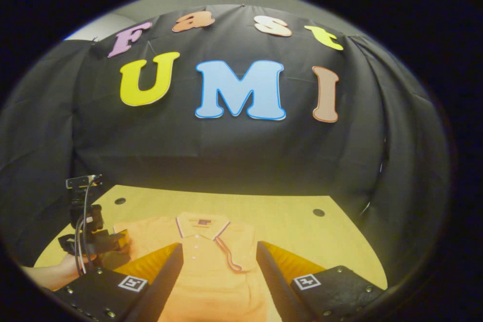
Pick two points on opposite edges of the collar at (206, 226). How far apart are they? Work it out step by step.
True size ≈ 15.3 cm
Endpoints: (177, 224), (226, 228)
Size in pixels = √((226 − 177)² + (228 − 224)²) = 49 px
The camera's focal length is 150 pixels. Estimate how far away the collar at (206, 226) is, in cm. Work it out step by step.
Distance from the camera = focal length × true size / size in pixels = 150 × 15.3 / 49 = 46.8 cm
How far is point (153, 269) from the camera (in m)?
0.090
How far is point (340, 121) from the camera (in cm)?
49.1
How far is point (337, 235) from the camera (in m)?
0.374
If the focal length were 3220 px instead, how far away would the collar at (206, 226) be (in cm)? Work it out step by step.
Distance from the camera = focal length × true size / size in pixels = 3220 × 15.3 / 49 = 1005.4 cm
